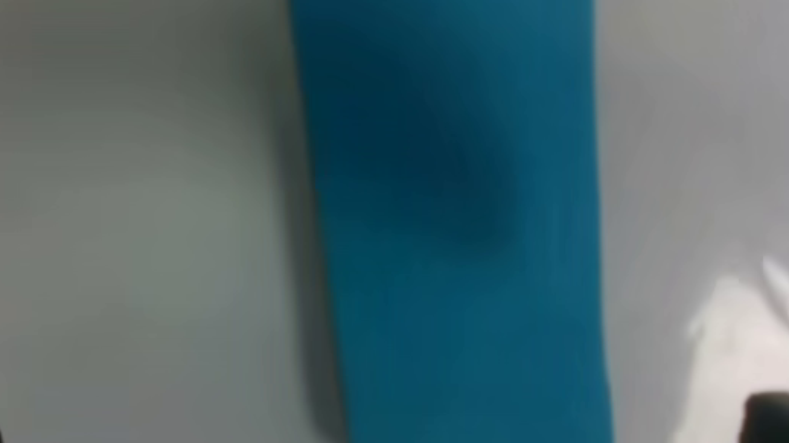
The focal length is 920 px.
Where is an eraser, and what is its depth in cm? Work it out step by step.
Location: (456, 209)
Opposite edges: (320, 232), (599, 197)
Apparent size = sqrt((599 - 320)^2 + (232 - 197)^2) = 281 px
True size ≈ 5.1 cm
Distance from the camera = focal length * true size / apparent size = 920 * 5.1 / 281 = 16.7 cm
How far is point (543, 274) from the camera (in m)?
0.171
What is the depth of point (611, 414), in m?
0.182
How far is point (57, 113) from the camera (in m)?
0.177
